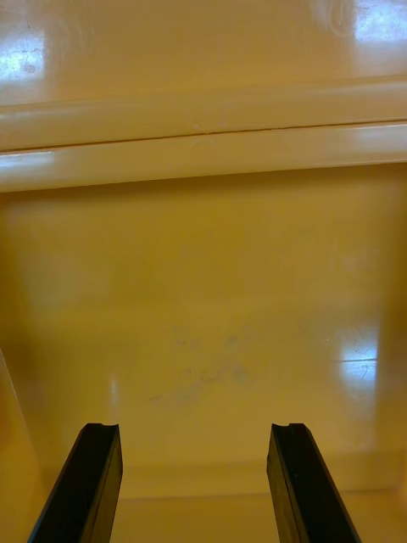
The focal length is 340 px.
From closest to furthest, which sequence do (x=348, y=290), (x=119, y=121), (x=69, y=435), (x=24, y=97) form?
1. (x=119, y=121)
2. (x=24, y=97)
3. (x=348, y=290)
4. (x=69, y=435)

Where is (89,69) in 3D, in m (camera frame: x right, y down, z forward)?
(-0.056, -0.106, 0.175)

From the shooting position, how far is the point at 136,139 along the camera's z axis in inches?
4.99

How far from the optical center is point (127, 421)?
0.842ft

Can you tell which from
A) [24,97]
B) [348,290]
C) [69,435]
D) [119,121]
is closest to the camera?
[119,121]

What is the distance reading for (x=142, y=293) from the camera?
0.219m

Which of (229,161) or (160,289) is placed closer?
(229,161)

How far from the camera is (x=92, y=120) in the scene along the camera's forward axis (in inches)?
4.89

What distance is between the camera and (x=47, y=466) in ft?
0.900

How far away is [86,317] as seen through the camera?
22.5cm

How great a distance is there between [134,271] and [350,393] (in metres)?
0.182

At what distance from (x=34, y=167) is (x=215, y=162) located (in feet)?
0.233

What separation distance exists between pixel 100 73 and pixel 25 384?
0.703 feet

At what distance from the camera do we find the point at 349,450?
0.879ft

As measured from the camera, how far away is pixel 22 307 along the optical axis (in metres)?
0.223

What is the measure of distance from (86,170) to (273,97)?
76 millimetres

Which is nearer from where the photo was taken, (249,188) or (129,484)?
(249,188)

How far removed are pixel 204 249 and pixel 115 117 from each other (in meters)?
0.102

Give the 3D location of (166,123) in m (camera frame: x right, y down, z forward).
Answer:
(-0.011, -0.055, 0.125)

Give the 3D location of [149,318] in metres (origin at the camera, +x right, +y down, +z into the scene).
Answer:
(-0.031, 0.032, 0.225)

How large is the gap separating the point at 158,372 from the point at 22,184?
0.158 meters

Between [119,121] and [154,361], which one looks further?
[154,361]

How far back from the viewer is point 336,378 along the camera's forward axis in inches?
9.57
